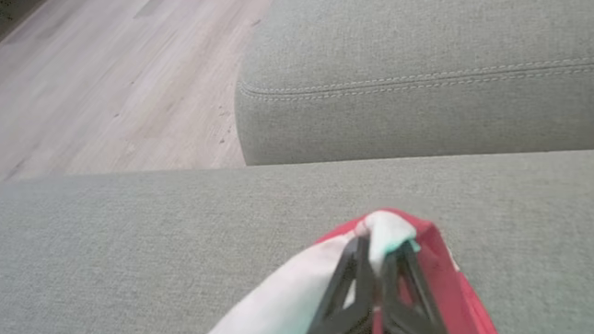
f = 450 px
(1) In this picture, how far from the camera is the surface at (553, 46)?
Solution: Depth: 0.319 m.
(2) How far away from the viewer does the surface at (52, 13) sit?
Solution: About 2.121 m.
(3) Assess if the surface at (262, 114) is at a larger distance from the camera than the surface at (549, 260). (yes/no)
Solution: yes
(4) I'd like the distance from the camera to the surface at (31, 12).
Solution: The depth is 2.227 m.
